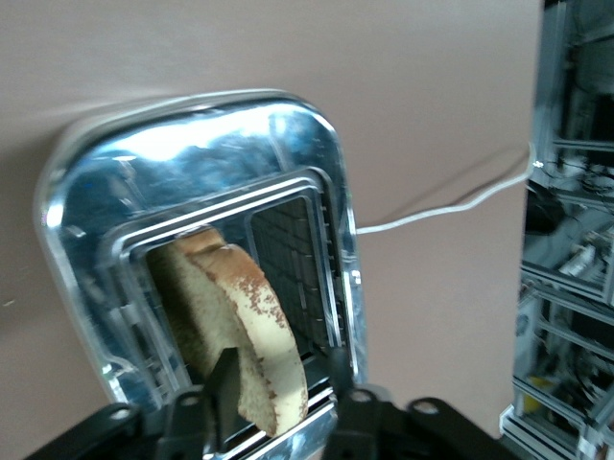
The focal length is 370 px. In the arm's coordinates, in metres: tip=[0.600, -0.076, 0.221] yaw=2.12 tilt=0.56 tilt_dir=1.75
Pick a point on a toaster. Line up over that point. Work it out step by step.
Toaster: pixel (193, 154)
Spot straight below the gripper: (284, 366)
Offset right in the picture ≈ -0.020 m
Offset up in the picture ≈ 0.090 m
Picture right, in the arm's axes = (cos(yaw), sin(yaw)) = (cos(2.12), sin(2.12)) = (-0.522, 0.853)
Picture up, in the arm's axes = (-sin(yaw), cos(yaw)) = (-0.853, -0.522)
Move = offset right × picture right + offset up × picture up = -0.020 × (-0.522, 0.853) + 0.090 × (-0.853, -0.522) = (-0.066, -0.064) m
New position = tip + move = (0.600, -0.076) + (-0.066, -0.064) = (0.534, -0.140) m
Distance to move = √((-0.066)² + (-0.064)²) = 0.092 m
Lined up before moving (within 0.02 m)? 0.092 ≥ 0.02, so no
